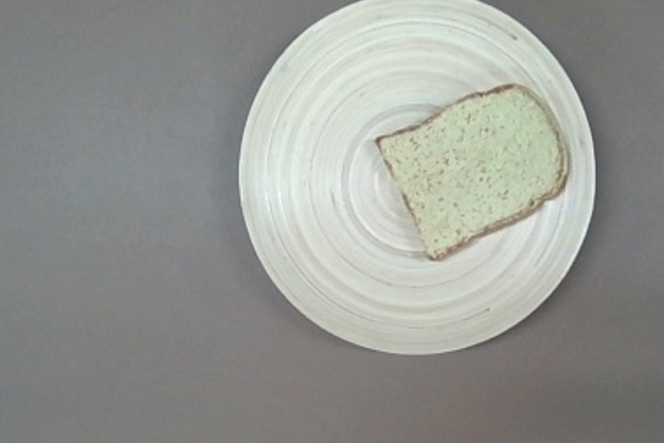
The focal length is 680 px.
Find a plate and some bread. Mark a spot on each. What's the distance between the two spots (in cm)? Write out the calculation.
Plate: pixel (387, 60), depth ≈ 58.0 cm
Bread: pixel (480, 166), depth ≈ 57.5 cm
Difference in the image plane ≈ 12.1 cm
Depth difference = 58.0 − 57.5 = 0.5 cm
Total distance = √(difference in the image plane² + depth difference²) = √(12.1² + 0.5²) = 12.1 cm
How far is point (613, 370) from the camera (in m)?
0.627
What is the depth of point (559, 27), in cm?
59.2
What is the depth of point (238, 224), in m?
0.627
